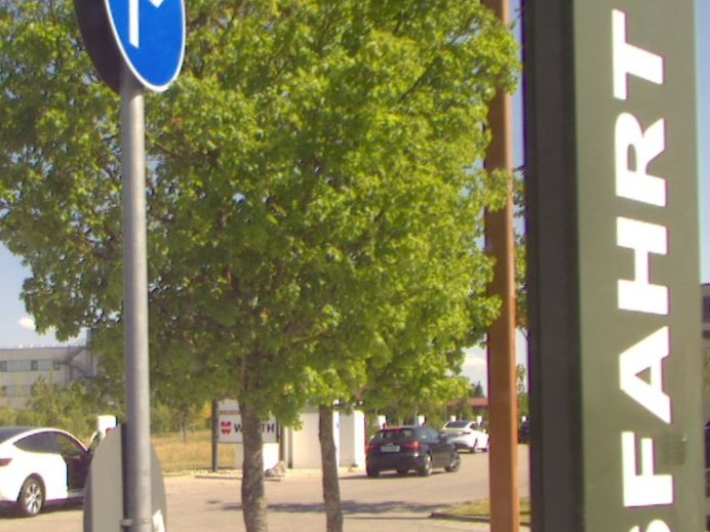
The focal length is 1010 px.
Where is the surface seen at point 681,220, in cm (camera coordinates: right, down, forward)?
(70, -8, 252)

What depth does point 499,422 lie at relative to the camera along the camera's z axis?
596 centimetres

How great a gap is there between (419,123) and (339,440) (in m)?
2.59

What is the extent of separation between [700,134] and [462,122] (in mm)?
1982

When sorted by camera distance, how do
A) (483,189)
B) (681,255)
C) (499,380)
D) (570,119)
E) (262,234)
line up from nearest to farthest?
(570,119) → (681,255) → (262,234) → (483,189) → (499,380)

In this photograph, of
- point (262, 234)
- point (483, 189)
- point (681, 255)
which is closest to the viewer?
point (681, 255)

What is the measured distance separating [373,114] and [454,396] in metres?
2.45

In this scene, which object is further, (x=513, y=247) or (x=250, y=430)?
(x=513, y=247)

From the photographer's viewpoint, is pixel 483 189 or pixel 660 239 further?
pixel 483 189

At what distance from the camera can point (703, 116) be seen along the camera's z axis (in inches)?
102

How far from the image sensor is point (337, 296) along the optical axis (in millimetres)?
4305

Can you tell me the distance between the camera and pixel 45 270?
4.43 m

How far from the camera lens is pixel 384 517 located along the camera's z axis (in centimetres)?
1688

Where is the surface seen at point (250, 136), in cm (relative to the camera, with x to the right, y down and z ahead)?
(-35, -42, 348)

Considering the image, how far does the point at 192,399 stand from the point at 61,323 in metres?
0.78

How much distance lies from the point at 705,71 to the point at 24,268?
362 centimetres

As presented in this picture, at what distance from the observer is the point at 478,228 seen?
4.20 m

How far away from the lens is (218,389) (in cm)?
411

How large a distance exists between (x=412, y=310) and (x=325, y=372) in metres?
0.44

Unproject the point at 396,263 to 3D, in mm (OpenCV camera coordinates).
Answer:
(153, -4, 4262)

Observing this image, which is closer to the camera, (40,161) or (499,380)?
(40,161)

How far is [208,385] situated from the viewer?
12.9ft

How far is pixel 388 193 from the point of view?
169 inches
